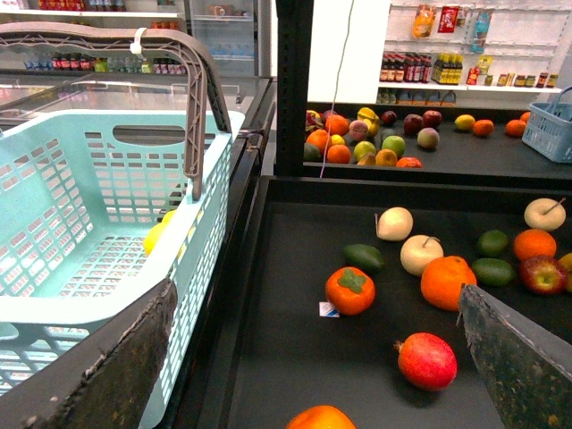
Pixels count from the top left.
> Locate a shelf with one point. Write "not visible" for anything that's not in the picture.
[287, 240]
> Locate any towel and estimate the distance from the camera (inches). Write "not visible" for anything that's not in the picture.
not visible
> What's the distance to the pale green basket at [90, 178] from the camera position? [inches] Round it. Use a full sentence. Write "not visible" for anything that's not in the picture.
The pale green basket at [90, 178] sits 21 in from the camera.
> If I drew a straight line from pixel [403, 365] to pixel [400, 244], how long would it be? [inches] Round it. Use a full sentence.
The segment joining pixel [403, 365] and pixel [400, 244] has a length of 14 in.
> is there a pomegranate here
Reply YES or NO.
YES.
